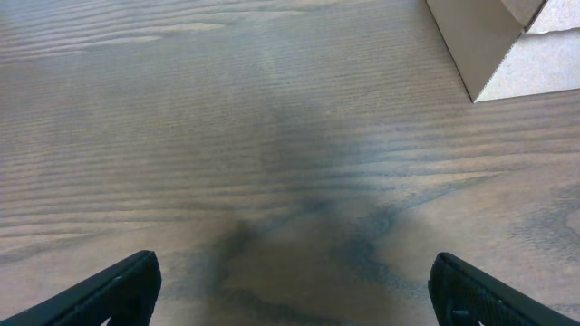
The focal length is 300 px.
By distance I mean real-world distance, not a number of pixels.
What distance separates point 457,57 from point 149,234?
0.25 metres

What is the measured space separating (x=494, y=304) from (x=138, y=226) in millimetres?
193

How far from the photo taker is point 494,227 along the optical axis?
0.17 meters

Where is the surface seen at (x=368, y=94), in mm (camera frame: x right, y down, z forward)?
(57, -51, 219)

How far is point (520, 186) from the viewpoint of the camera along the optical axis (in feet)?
0.58

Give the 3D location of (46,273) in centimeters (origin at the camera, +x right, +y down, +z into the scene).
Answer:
(-15.5, 7.0, 18.4)

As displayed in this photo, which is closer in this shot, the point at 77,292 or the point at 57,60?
the point at 77,292

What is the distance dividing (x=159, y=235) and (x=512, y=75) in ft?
0.80

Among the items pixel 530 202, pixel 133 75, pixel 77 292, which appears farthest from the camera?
pixel 133 75

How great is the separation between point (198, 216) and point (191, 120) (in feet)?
0.26

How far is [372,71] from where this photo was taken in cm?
22.9

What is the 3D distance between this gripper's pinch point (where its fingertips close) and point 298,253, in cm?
8.1

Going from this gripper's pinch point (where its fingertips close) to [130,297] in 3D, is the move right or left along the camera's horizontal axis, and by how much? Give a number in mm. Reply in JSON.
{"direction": "left", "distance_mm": 44}

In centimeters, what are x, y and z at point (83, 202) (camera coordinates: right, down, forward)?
(-14.6, 2.7, 20.4)

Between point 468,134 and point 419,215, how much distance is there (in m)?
0.07

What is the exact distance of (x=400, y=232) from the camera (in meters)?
0.17

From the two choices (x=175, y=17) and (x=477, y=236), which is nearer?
(x=477, y=236)

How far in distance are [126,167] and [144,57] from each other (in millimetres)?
112

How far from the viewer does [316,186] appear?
0.19 m

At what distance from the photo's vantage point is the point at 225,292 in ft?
0.55

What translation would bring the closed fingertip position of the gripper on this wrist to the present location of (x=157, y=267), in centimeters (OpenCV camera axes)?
(-4.4, 0.1, 0.2)

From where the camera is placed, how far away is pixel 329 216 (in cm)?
18.1

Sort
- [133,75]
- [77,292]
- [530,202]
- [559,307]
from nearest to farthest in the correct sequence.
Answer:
[77,292], [559,307], [530,202], [133,75]

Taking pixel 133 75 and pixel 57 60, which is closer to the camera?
pixel 133 75

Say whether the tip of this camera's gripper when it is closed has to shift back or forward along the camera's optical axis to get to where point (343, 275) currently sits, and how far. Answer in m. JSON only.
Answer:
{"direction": "forward", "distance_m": 0.070}

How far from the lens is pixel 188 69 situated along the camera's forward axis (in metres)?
0.25

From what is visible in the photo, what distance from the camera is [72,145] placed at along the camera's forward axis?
0.749ft
